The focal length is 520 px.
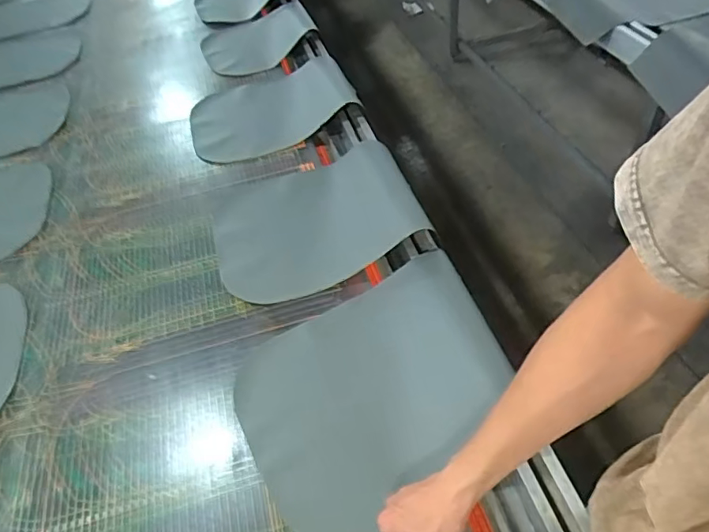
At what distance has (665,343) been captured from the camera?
40.8 cm

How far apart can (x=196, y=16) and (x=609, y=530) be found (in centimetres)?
204.0

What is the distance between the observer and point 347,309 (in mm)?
793

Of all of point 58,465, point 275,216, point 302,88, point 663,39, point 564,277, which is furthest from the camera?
point 564,277

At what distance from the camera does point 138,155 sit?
124.6 cm

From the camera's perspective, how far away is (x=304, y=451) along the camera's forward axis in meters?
0.687

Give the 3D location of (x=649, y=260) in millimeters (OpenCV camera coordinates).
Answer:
(202, -3, 358)

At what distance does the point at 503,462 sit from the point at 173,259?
69.8 centimetres

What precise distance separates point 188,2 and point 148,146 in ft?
3.417

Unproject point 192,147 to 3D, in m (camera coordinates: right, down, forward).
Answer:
(-0.381, -0.279, 1.228)

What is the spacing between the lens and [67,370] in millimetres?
809

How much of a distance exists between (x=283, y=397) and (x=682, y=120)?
56.6 centimetres

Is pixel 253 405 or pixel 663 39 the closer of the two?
pixel 253 405

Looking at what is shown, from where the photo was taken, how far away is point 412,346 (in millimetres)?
736

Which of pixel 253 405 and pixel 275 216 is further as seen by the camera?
pixel 275 216

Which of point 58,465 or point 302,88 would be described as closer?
point 58,465

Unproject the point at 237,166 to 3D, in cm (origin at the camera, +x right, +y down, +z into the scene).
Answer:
(-25.8, -21.9, 114.8)

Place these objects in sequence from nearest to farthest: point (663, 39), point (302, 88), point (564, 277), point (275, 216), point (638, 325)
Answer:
point (638, 325) < point (275, 216) < point (663, 39) < point (302, 88) < point (564, 277)

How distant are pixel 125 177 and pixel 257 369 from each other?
660 millimetres

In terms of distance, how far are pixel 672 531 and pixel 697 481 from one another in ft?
0.237

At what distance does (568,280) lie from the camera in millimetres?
1828

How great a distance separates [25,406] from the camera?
0.766 m

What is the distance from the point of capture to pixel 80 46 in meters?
1.933
